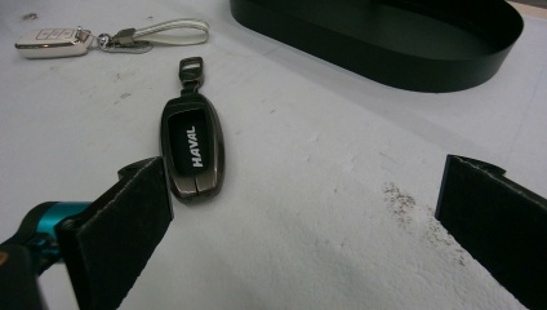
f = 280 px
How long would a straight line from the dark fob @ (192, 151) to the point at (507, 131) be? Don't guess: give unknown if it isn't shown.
214 millimetres
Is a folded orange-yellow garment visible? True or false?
False
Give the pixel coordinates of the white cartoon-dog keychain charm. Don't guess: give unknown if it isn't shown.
unknown
